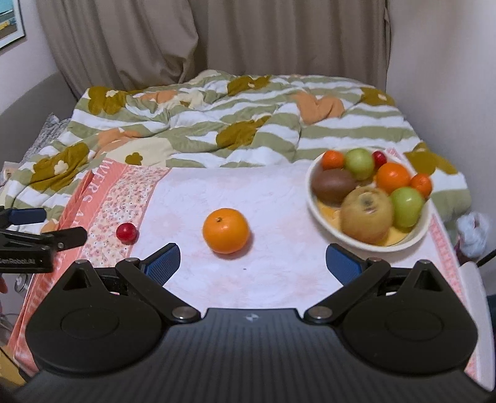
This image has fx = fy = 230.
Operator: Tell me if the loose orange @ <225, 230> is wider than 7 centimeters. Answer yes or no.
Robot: no
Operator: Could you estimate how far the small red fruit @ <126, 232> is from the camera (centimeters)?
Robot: ~30.7 centimeters
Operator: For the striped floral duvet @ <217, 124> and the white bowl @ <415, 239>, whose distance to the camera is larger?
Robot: the striped floral duvet
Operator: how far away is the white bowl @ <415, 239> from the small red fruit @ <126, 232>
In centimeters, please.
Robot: ~40.1 centimeters
